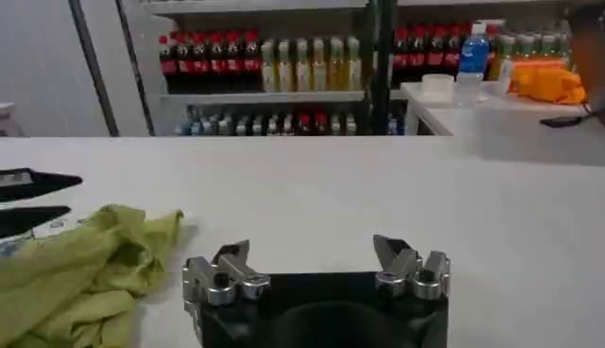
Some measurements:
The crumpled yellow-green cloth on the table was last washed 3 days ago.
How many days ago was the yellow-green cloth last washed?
3 days ago

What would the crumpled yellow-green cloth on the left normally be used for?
Wiping or cleaning surfaces

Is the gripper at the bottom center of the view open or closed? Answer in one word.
Open

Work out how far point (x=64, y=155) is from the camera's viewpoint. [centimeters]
62.5 cm

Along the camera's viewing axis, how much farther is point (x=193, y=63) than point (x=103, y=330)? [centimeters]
105.0 cm

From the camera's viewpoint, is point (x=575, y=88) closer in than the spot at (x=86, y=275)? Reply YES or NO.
NO

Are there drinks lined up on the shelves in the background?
Yes, there are

